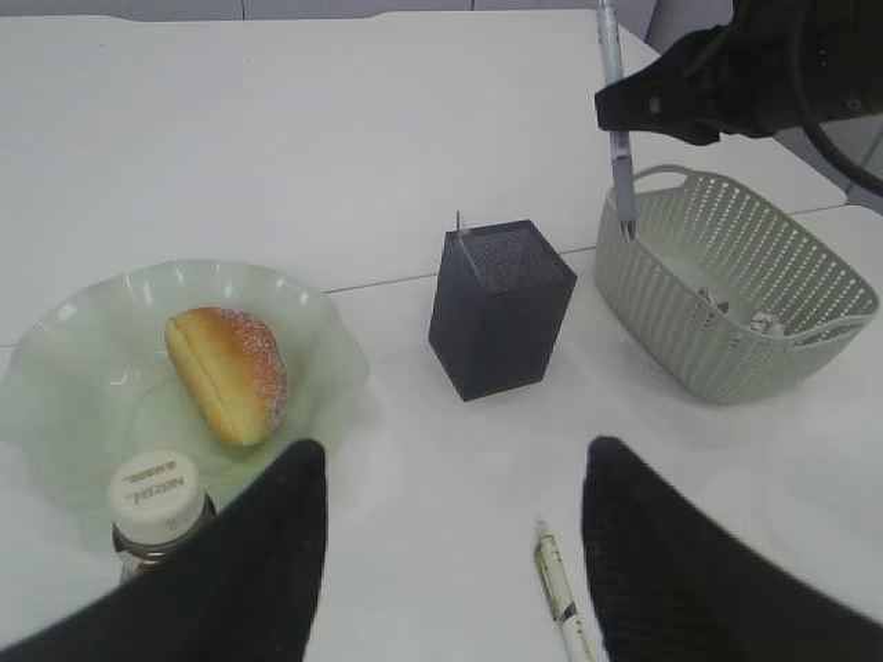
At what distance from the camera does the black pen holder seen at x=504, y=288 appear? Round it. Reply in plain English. Close to 44 cm.
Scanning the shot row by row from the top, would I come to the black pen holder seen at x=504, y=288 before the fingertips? Yes.
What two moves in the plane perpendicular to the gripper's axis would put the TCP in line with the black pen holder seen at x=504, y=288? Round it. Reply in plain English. The in-plane displacement from the gripper axis to the black pen holder seen at x=504, y=288 amounts to 4 cm right and 8 cm down.
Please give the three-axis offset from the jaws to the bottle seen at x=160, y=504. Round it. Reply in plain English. 10 cm left, 8 cm down and 10 cm forward from the fingertips.
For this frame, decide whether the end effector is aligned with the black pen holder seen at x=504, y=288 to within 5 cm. no
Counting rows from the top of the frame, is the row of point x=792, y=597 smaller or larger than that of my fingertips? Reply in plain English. The row number is larger for point x=792, y=597.
